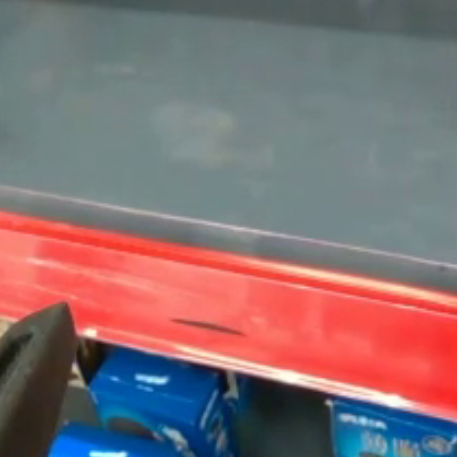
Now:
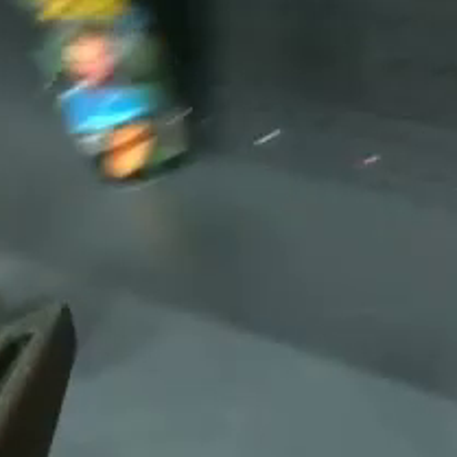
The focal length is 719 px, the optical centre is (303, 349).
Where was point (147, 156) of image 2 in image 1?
out of view
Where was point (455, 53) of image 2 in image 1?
out of view
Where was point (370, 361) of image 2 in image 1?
[271, 15]
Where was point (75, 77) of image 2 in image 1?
out of view
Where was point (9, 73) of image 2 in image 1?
out of view
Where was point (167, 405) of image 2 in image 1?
[33, 75]
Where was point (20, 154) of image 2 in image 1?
out of view
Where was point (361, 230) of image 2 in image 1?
out of view
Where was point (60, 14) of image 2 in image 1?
out of view
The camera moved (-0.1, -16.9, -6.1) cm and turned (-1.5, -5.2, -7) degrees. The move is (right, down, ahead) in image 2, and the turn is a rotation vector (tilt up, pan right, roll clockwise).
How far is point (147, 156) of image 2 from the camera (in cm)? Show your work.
In image 1: out of view, so can't triangulate
Estimated depth ~ 47.9 cm
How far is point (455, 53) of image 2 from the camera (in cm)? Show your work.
In image 1: out of view, so can't triangulate
Estimated depth ~ 40.1 cm
